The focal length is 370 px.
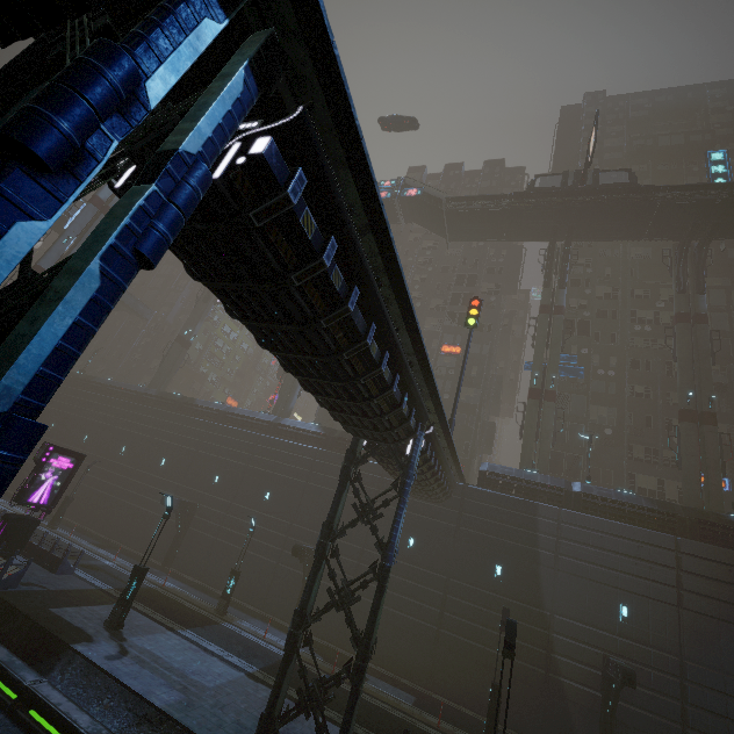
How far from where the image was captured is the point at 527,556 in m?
23.1

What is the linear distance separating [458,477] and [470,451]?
1334 centimetres

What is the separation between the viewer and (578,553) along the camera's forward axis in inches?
885

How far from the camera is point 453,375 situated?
135ft

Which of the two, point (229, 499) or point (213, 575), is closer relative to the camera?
point (213, 575)

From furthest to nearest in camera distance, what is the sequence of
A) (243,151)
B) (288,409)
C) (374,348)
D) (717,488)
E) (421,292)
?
(421,292) → (288,409) → (717,488) → (374,348) → (243,151)

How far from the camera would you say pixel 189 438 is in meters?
35.1

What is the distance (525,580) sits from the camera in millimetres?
22765

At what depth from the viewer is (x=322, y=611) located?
13.2 m

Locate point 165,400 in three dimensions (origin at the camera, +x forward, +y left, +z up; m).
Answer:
(39.36, 21.43, -3.52)

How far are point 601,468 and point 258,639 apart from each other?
31175 millimetres

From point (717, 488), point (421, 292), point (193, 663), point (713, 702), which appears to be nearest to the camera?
point (193, 663)

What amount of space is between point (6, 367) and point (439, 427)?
631 inches

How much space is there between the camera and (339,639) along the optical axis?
24.1 m

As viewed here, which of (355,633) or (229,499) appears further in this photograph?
(229,499)

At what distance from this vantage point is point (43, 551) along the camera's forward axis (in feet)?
68.7

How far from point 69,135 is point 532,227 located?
40667 millimetres

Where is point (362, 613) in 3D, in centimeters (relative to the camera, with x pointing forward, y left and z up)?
(2437, 27, -1619)

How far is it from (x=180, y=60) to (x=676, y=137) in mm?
66736

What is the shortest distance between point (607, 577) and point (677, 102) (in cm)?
6615

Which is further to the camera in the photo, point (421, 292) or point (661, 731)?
point (421, 292)

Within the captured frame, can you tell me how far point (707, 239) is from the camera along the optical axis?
32020 mm

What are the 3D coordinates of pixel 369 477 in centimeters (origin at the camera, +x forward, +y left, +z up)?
(2836, -21, -847)
